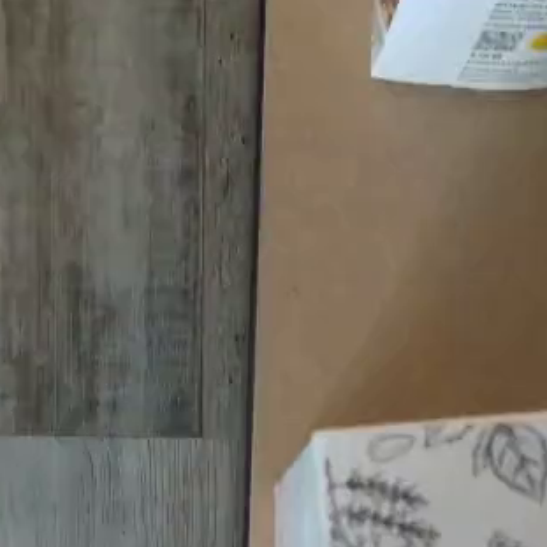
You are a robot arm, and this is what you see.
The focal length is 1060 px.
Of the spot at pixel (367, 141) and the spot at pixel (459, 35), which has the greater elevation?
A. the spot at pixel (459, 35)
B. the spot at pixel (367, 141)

A

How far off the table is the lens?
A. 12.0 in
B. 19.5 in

A

